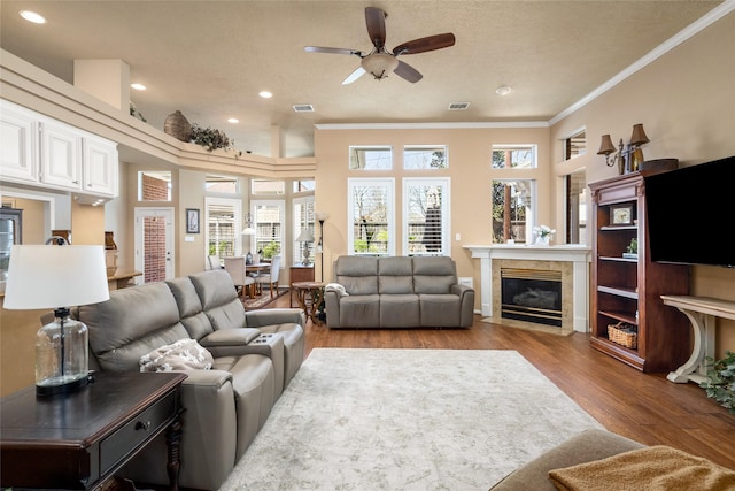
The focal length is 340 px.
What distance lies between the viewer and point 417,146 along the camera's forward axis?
20.0 feet

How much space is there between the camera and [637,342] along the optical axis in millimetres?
3543

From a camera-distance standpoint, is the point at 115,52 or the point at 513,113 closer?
the point at 115,52

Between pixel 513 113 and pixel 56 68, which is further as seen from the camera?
pixel 513 113

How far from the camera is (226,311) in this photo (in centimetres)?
314

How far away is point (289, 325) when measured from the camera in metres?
3.29

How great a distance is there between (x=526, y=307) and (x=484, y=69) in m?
3.52

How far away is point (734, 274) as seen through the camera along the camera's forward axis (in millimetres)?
2945

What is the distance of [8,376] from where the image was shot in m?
2.33

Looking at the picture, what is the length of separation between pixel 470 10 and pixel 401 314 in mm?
3718

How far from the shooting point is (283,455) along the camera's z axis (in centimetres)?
206

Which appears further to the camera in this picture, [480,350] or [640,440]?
[480,350]

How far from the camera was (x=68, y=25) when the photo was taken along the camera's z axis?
325 centimetres

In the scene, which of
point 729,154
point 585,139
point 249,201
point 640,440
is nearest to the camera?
point 640,440

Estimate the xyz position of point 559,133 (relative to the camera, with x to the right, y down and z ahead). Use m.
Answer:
(3.20, -1.85, 5.64)

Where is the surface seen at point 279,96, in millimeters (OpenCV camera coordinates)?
(-1266, -2151, 4879)

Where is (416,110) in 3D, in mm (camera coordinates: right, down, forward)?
(786, -2163, 5449)

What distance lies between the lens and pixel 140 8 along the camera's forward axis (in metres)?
2.99

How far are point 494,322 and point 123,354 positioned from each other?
4955 millimetres

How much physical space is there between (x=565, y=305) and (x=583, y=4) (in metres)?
3.71

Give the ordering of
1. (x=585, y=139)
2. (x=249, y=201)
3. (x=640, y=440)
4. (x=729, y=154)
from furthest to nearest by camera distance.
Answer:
(x=249, y=201) > (x=585, y=139) > (x=729, y=154) > (x=640, y=440)

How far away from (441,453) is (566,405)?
4.25 feet

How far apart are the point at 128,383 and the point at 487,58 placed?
4.34 meters
